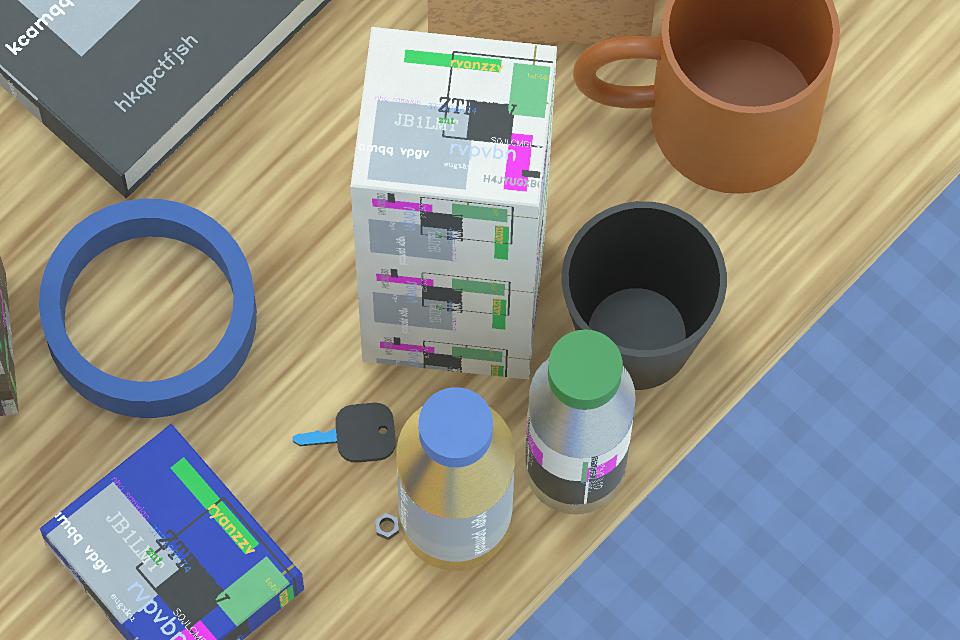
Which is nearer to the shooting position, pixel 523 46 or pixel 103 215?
pixel 523 46

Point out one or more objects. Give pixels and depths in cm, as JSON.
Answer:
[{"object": "box", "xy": [172, 549], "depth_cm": 168.4}, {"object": "mug", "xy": [732, 71], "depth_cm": 178.3}]

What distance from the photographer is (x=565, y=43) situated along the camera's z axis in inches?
70.54

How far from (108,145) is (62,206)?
0.133 feet

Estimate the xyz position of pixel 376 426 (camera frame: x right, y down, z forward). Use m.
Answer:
(-0.045, 0.047, 1.728)

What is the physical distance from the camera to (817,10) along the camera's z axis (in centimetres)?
171.3

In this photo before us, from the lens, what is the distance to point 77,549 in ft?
5.524

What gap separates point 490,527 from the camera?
5.459ft

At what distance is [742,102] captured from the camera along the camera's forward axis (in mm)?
1778

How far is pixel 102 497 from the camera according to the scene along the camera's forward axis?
169.1 centimetres

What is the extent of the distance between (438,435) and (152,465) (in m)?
0.165

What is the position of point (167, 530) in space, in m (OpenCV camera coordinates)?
(-0.134, 0.090, 1.687)

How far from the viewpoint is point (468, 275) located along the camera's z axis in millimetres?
1619

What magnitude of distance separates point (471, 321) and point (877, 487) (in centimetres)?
83.8

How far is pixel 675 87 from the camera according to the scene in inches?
66.76

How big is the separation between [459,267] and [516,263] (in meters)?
0.026

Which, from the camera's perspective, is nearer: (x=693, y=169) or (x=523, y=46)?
(x=523, y=46)
